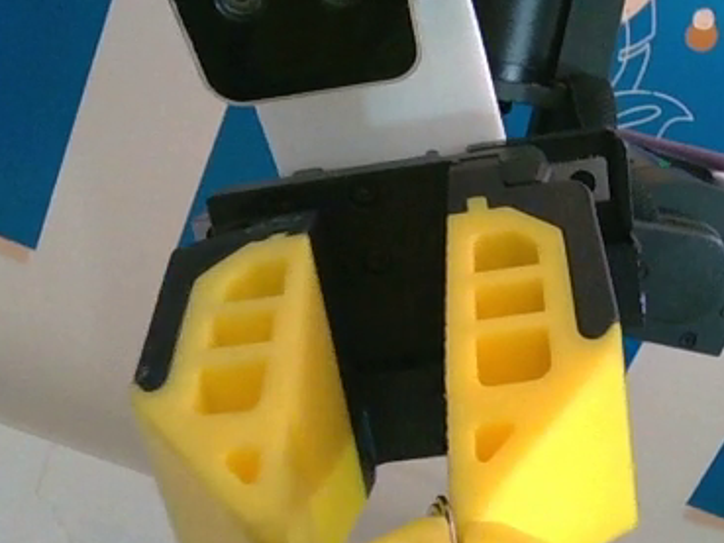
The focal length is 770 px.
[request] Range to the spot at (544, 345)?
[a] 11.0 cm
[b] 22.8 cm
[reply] [a]
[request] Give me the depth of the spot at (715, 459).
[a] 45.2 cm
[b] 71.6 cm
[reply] [b]
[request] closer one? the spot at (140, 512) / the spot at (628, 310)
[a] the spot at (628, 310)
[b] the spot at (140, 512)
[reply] [a]
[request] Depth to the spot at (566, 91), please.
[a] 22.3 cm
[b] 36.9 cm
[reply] [a]
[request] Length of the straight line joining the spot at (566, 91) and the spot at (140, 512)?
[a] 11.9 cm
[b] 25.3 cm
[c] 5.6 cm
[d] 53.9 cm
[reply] [d]
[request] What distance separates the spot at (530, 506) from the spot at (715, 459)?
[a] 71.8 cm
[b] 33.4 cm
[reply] [a]
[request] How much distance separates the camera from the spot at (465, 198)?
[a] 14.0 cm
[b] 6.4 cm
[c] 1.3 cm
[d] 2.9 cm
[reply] [a]
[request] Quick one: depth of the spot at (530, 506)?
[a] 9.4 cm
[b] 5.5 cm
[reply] [a]
